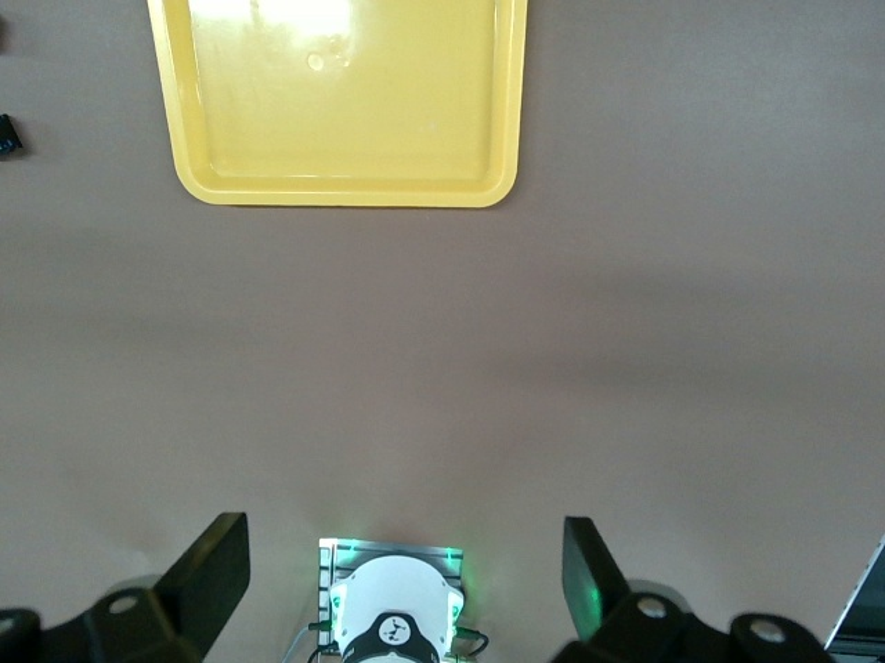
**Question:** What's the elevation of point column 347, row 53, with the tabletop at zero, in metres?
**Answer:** 0.000 m.

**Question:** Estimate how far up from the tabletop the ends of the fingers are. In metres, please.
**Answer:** 0.440 m.

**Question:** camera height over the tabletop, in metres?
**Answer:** 0.569 m.

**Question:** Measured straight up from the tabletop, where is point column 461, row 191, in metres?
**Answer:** 0.017 m.

